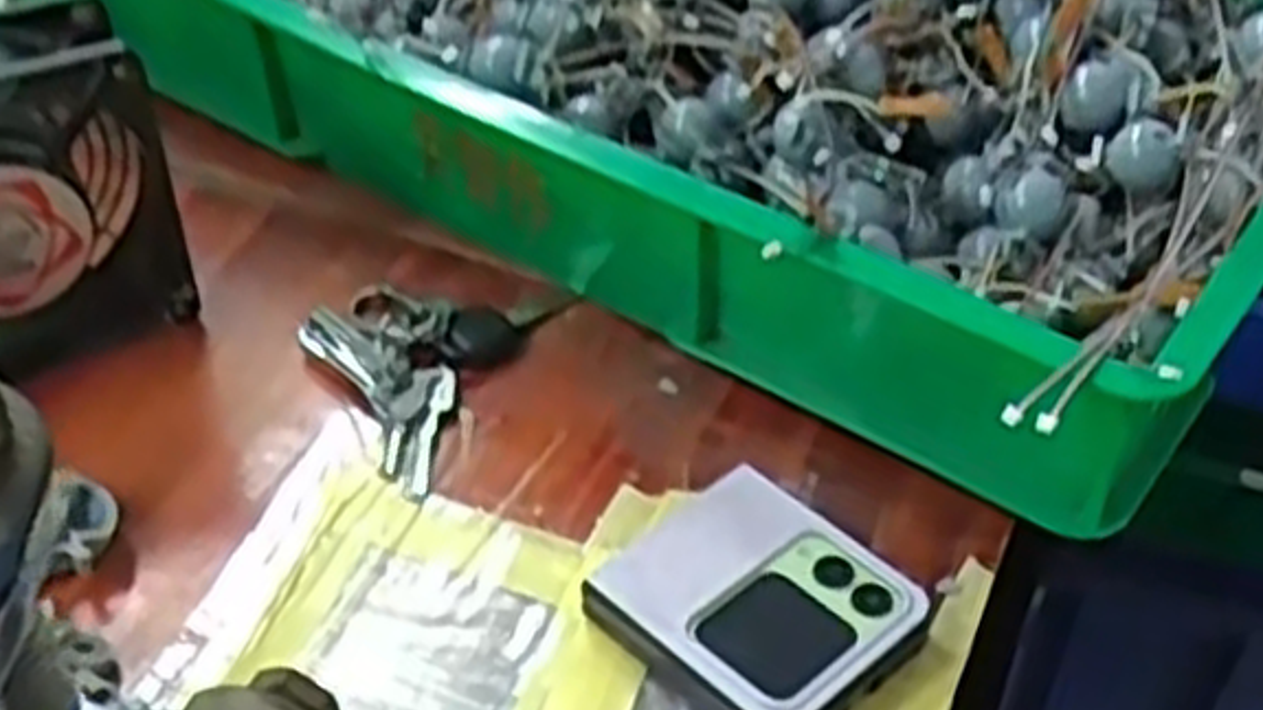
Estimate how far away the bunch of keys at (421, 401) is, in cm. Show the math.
Opposite edges: (569, 298), (415, 500)
Physical size: about 9.4 cm
Size in the image = sqrt((569 - 415)^2 + (500 - 298)^2) = 254 px
Focal length: about 1480 px
Depth = focal length * physical size / size in the image = 1480 * 9.4 / 254 = 54.8 cm
